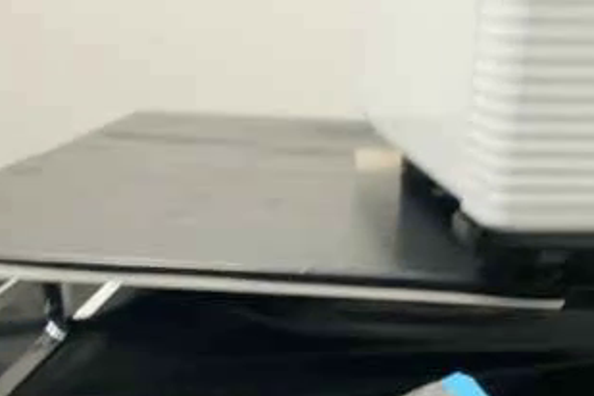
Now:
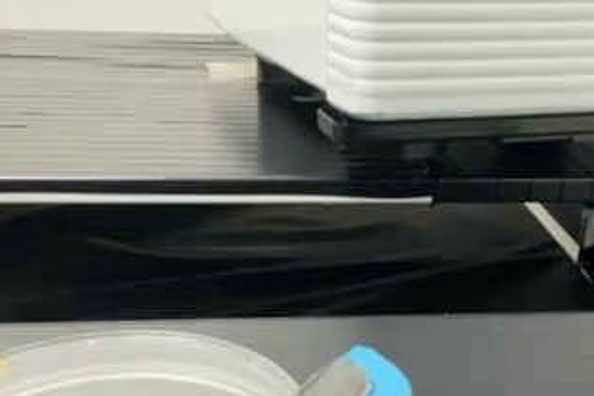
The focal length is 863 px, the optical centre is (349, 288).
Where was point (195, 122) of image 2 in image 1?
[340, 211]
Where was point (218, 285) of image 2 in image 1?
[352, 364]
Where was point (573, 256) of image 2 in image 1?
out of view
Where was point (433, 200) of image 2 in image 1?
[564, 305]
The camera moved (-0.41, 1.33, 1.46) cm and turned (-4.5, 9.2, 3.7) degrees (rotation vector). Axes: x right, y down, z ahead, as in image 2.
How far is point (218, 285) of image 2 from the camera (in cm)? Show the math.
Match in image 1: (352, 364)
Lens distortion: small
Corrected for the turn = (352, 364) rotated by (4.5, -9.2, -3.7) degrees = (215, 301)
Parallax in y = 301 − 285 = 16 px
Pixels from centre = 301 − 288 = 13 px
Depth = (focal length × move down − pixels from centre × move ahead) / parallax = (863 × 1.33 − 13 × 1.46) / 16 = (1147.79 − 18.98) / 16 = 1128.81 / 16 = 70.6 cm
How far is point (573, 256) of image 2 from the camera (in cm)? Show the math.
Match in image 1: out of view, so can't triangulate
Depth by eye ≈ 78.8 cm
